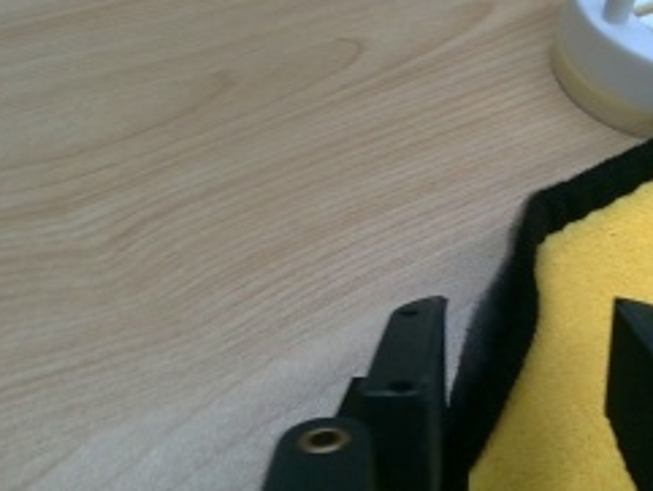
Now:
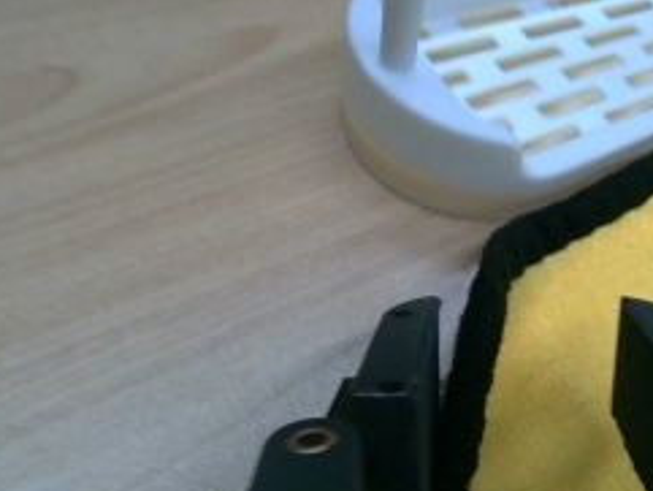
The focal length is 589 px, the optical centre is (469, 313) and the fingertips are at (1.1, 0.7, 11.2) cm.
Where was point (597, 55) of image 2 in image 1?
out of view
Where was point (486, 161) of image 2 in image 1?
out of view
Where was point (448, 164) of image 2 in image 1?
out of view
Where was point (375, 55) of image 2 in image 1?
[599, 12]
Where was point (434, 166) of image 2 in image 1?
[640, 96]
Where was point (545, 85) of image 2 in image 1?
out of view
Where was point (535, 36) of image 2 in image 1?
out of view
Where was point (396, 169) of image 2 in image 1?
[605, 101]
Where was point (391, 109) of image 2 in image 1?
[613, 52]
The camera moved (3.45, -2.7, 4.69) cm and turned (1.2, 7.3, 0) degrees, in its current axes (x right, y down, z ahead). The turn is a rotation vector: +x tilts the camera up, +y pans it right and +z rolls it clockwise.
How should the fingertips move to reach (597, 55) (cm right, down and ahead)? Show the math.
In image 1: out of view, so can't triangulate
Estimated depth ≈ 16.2 cm
Right of the camera = (x - centre x) × depth / focal length = (597 - 469) × 16.2 / 589 = 3.5 cm
Down from the camera = (y - centre y) × depth / focal length = (55 - 313) × 16.2 / 589 = -7.1 cm
From the fingertips = (right, down, depth) - fingertips = (3.5, -7.1, 16.2) - (1.1, 0.7, 11.2) = (2.4, -7.8, 5.0) cm
Between the fingers? no
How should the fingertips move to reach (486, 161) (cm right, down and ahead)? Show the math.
In image 1: out of view, so can't triangulate
Estimated depth ≈ 12.1 cm
Right of the camera = (x - centre x) × depth / focal length = (486 - 469) × 12.1 / 589 = 0.3 cm
Down from the camera = (y - centre y) × depth / focal length = (161 - 313) × 12.1 / 589 = -3.1 cm
From the fingertips = (right, down, depth) - fingertips = (0.3, -3.1, 12.1) - (1.1, 0.7, 11.2) = (-0.8, -3.8, 0.9) cm
Between the fingers? no
